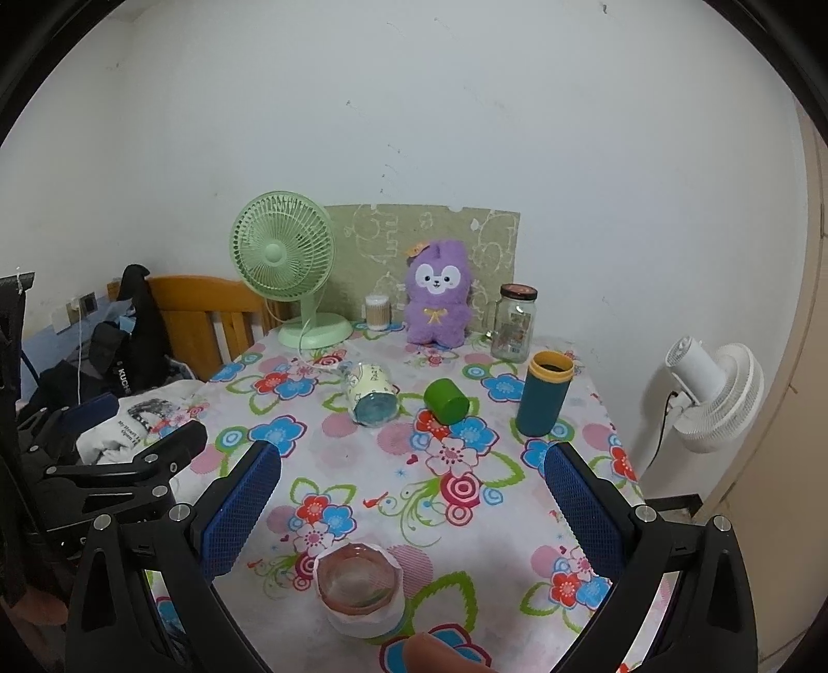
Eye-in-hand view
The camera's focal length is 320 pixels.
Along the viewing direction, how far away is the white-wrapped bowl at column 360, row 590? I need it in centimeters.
16.7 centimeters
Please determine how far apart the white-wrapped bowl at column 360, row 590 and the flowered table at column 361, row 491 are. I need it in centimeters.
16.3 centimeters
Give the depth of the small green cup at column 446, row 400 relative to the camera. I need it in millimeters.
416 millimeters
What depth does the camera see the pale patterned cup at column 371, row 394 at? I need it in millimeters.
403 millimeters
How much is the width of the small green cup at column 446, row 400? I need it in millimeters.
68 millimeters
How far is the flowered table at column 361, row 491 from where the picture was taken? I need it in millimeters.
329 millimeters
